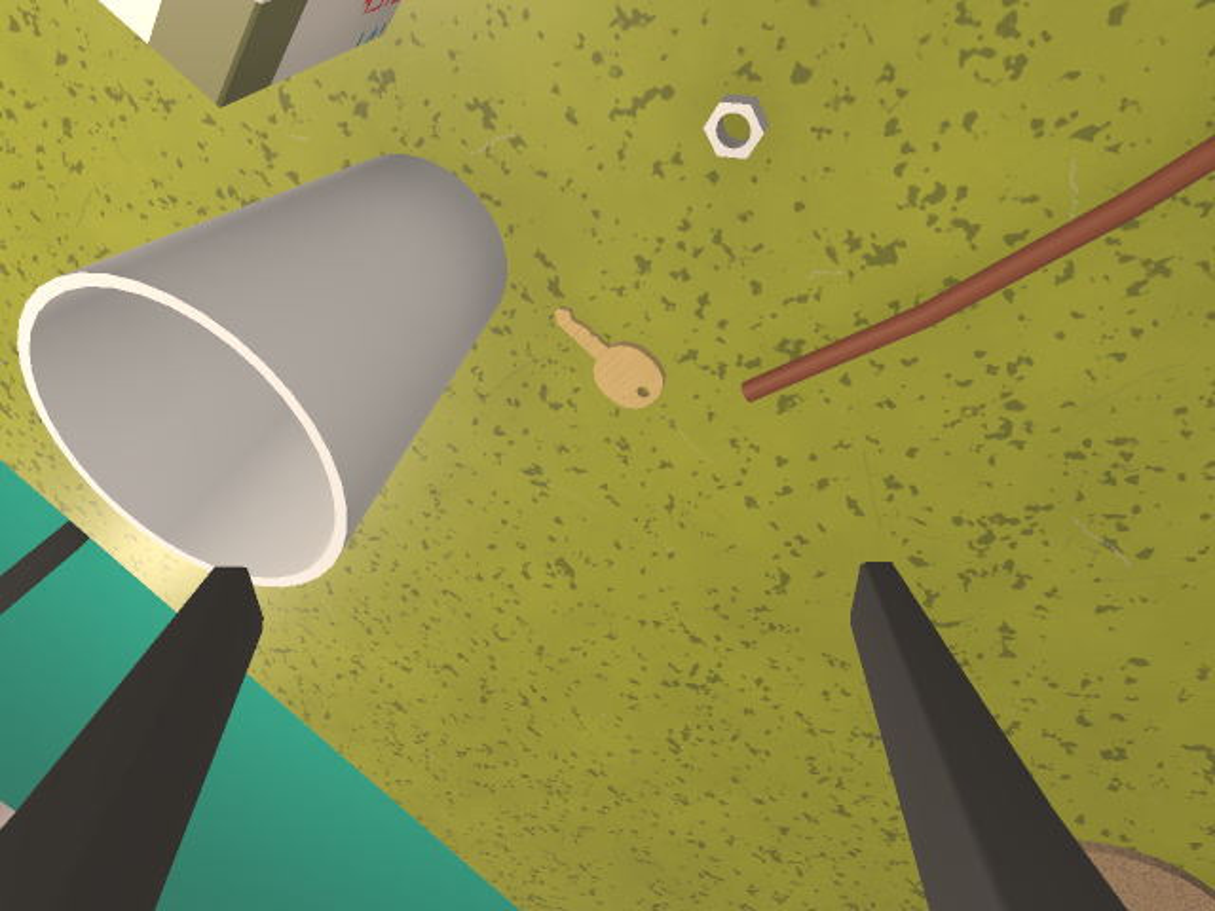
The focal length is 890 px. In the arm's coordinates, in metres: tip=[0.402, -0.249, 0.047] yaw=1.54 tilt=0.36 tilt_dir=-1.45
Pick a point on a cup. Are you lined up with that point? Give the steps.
Cup: at (312, 316)
Where the gripper would land: (730, 279)
Error right in the picture ~ -0.070 m
Error up in the picture ~ 0.023 m, after correcting for the viewing angle (in raw pixels, the point is below the landing spot)
Picture right, in the arm's axes = (cos(yaw), sin(yaw)) = (cos(1.54), sin(1.54)) = (0.031, 1.000)
Picture up, in the arm's axes = (-sin(yaw), cos(yaw)) = (-1.000, 0.031)
Move = error right * picture right + error up * picture up = -0.070 * (0.031, 1.000) + 0.023 * (-1.000, 0.031) = (-0.025, -0.069) m
New position = tip + move = (0.402, -0.249) + (-0.025, -0.069) = (0.377, -0.318) m
Distance to move = sqrt((-0.025)**2 + (-0.069)**2) = 0.073 m
Lined up (within 0.02 m)? 0.073 >= 0.02, so no
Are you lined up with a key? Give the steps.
Key: at (617, 363)
Where the gripper would land: (730, 279)
Error right in the picture ~ -0.032 m
Error up in the picture ~ -0.032 m
Picture right, in the arm's axes = (cos(yaw), sin(yaw)) = (cos(1.54), sin(1.54)) = (0.031, 1.000)
Picture up, in the arm's axes = (-sin(yaw), cos(yaw)) = (-1.000, 0.031)
Move = error right * picture right + error up * picture up = -0.032 * (0.031, 1.000) + (-0.032) * (-1.000, 0.031) = (0.031, -0.033) m
New position = tip + move = (0.402, -0.249) + (0.031, -0.033) = (0.433, -0.282) m
Distance to move = sqrt(0.031**2 + (-0.033)**2) = 0.045 m
Lined up (within 0.02 m)? 0.045 >= 0.02, so no
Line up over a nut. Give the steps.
Nut: at (720, 133)
Where the gripper would land: (730, 279)
Error right in the picture ~ -0.004 m
Error up in the picture ~ 0.041 m
Picture right, in the arm's axes = (cos(yaw), sin(yaw)) = (cos(1.54), sin(1.54)) = (0.031, 1.000)
Picture up, in the arm's axes = (-sin(yaw), cos(yaw)) = (-1.000, 0.031)
Move = error right * picture right + error up * picture up = -0.004 * (0.031, 1.000) + 0.041 * (-1.000, 0.031) = (-0.041, -0.003) m
New position = tip + move = (0.402, -0.249) + (-0.041, -0.003) = (0.361, -0.252) m
Distance to move = sqrt((-0.041)**2 + (-0.003)**2) = 0.041 m
Already lined up (within 0.02 m)? 0.041 >= 0.02, so no
